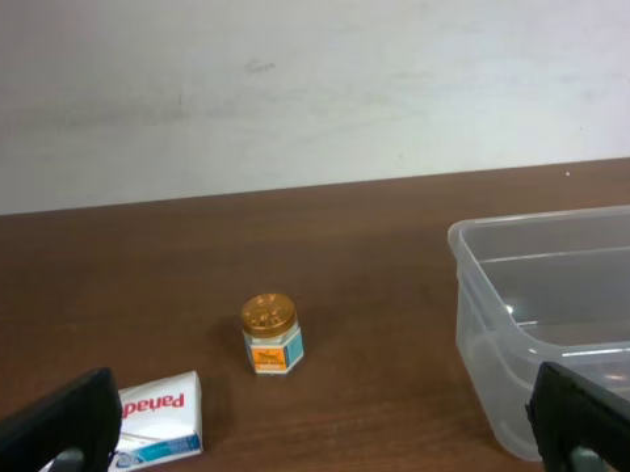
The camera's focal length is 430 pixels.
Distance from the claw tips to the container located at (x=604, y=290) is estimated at 31.4 cm.
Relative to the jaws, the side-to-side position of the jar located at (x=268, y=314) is 4.3 cm to the left.
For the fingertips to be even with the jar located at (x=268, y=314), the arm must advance 17.3 cm.
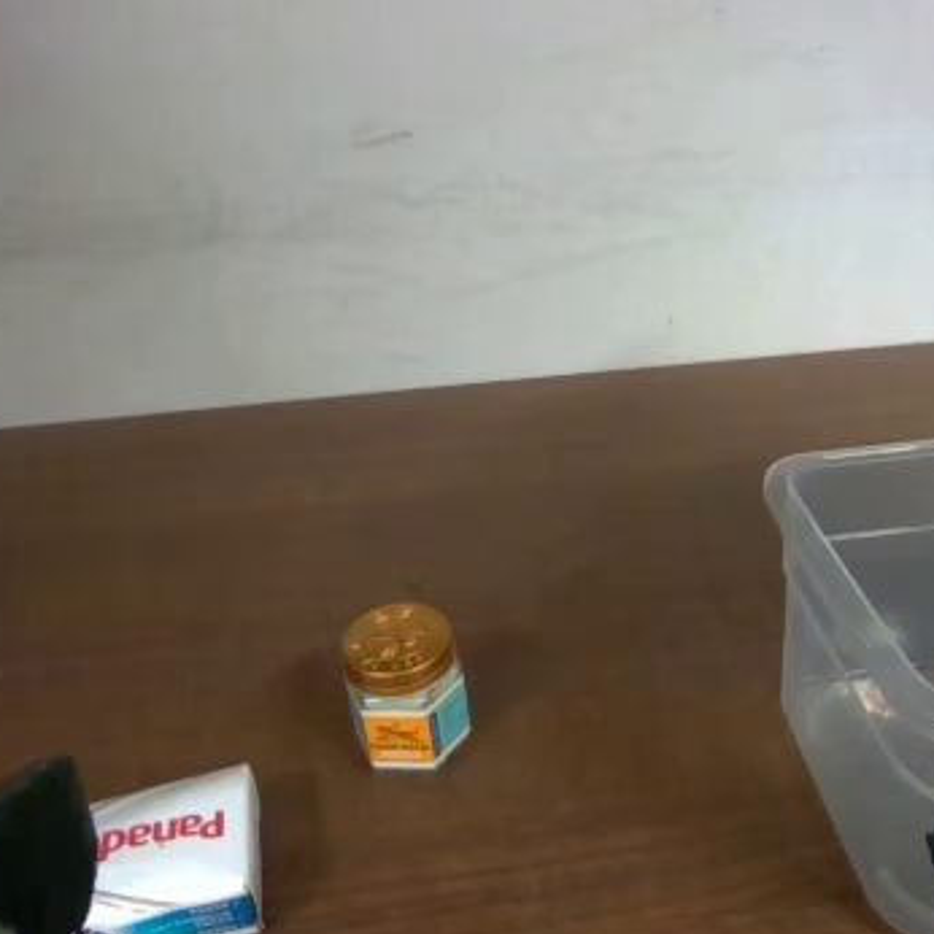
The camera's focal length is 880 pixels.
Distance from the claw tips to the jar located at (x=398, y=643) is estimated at 20.9 cm.
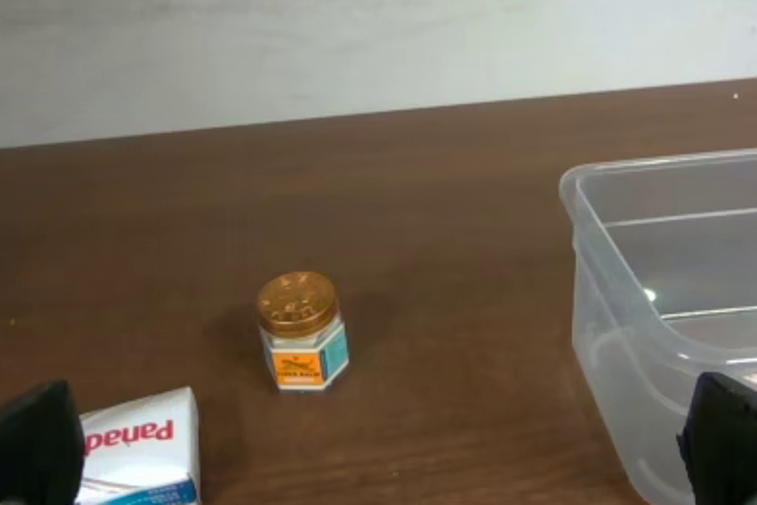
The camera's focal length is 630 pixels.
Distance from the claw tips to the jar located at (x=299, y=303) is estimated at 20.8 cm.
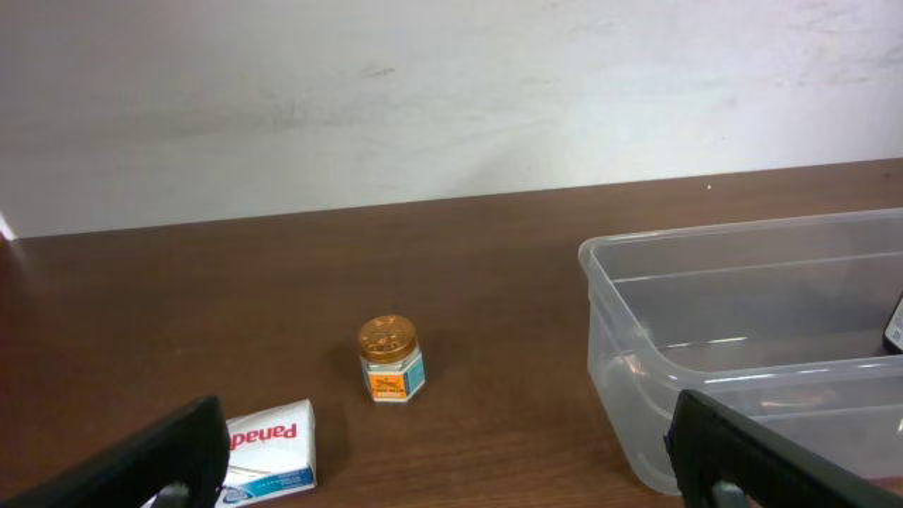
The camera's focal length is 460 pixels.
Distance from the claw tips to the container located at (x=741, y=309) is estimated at 30.8 cm.
